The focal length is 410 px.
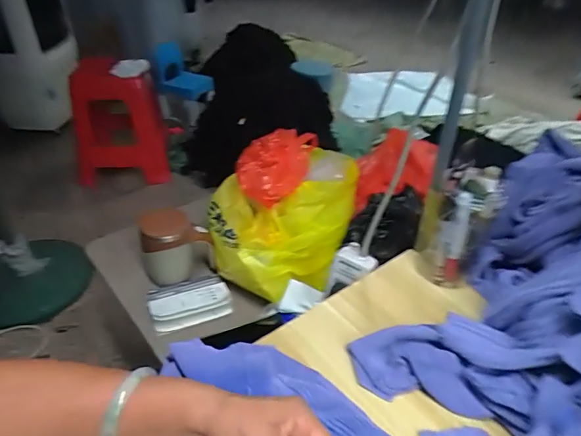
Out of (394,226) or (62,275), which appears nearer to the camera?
(394,226)

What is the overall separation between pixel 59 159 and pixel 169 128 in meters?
0.571

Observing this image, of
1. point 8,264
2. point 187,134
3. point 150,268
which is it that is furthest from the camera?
point 187,134

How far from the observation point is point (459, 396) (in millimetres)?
436

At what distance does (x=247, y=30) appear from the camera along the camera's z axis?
2.373 m

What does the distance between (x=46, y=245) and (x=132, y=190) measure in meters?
0.514

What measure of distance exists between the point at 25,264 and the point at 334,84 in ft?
5.502

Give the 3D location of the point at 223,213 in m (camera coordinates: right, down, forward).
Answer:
(-0.126, -0.008, 0.774)

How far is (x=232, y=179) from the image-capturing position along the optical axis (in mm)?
763

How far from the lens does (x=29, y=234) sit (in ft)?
5.112

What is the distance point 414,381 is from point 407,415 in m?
0.038

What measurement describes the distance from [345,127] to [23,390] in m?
1.960

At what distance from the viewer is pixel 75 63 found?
2185mm

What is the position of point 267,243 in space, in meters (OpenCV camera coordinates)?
(-0.042, 0.047, 0.760)

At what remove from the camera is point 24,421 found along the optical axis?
0.314m

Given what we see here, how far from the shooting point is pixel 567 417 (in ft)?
1.180

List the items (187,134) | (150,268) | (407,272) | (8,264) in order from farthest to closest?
(187,134) → (8,264) → (150,268) → (407,272)

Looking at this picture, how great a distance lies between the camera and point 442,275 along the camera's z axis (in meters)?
0.574

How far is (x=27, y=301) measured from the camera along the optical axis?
134.2cm

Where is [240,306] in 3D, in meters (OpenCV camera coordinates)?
(-0.089, 0.160, 0.736)

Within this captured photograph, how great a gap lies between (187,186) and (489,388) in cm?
180.0

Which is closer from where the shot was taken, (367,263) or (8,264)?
(367,263)

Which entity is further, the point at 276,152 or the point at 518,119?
the point at 518,119
